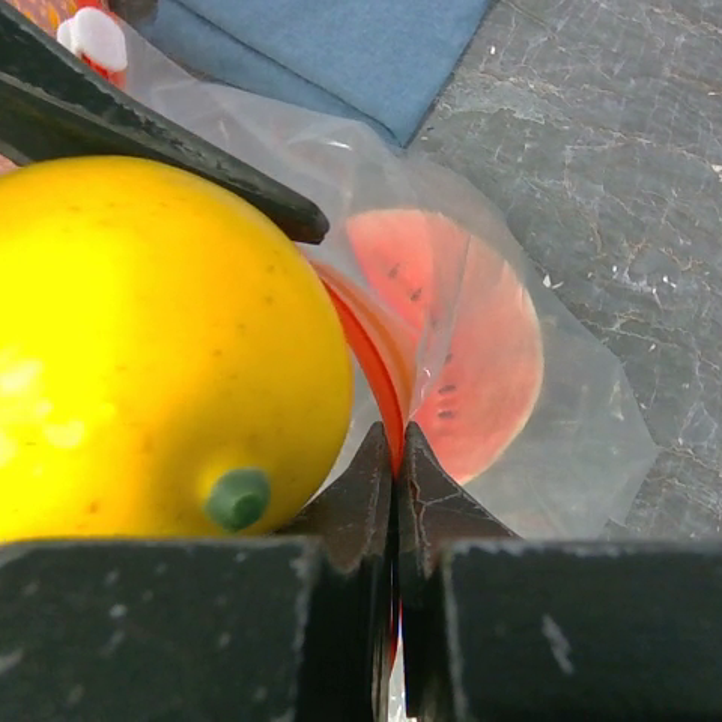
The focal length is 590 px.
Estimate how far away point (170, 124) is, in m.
0.099
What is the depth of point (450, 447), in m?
0.349
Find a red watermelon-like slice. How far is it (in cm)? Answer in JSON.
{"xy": [414, 254], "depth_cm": 35.5}
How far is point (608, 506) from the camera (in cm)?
34.9
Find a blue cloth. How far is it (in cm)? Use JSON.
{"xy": [370, 60], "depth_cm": 37.5}
